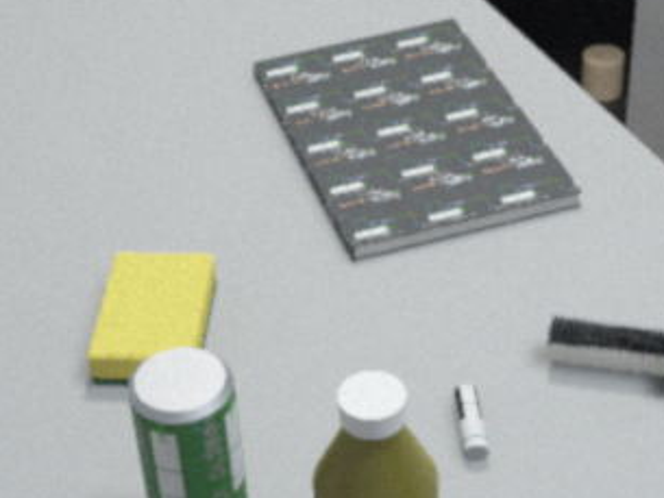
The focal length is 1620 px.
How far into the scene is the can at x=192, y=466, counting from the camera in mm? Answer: approx. 802mm
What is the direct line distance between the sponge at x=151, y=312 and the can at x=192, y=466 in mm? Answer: approx. 217mm
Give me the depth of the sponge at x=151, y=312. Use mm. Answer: approx. 1003mm
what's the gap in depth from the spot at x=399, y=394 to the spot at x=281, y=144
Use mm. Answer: approx. 459mm
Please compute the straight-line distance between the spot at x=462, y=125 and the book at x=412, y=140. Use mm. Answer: approx. 39mm
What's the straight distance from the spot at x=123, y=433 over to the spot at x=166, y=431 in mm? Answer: approx. 179mm
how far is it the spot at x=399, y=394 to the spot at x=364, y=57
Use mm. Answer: approx. 560mm
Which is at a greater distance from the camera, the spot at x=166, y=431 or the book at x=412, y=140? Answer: the book at x=412, y=140
